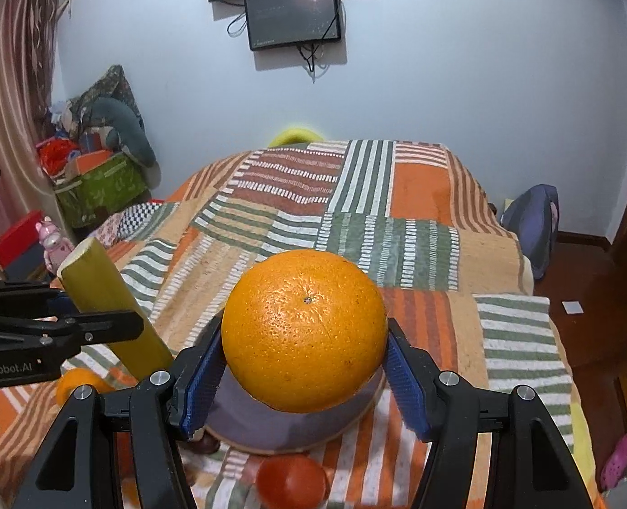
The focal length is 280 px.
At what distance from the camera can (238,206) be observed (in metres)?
0.456

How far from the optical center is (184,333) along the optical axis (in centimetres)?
28.8

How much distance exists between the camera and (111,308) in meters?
0.128

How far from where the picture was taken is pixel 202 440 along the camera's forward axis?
0.178 metres

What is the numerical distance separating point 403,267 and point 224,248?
0.260m

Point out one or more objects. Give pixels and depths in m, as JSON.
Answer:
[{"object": "orange", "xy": [304, 339], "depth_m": 0.080}, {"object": "backpack", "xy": [532, 231], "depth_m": 0.956}, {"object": "red tomato", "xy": [291, 482], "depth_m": 0.128}]

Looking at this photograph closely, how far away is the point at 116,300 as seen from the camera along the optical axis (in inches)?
5.12

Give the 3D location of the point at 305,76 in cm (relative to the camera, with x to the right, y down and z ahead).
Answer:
(-2.8, -76.7, 103.1)

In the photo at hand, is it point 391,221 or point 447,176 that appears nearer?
point 391,221

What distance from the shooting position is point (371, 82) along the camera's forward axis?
100.2 cm

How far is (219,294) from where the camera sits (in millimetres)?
345

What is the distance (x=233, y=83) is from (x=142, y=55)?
59.7cm

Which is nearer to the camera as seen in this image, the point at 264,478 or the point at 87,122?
the point at 264,478

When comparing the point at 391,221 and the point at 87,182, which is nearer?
the point at 391,221

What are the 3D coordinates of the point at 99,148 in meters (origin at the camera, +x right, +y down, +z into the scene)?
(-1.142, -0.574, 1.102)

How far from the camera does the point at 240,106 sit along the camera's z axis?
1152mm

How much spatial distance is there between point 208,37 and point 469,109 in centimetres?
122.7

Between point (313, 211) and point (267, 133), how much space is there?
936 millimetres
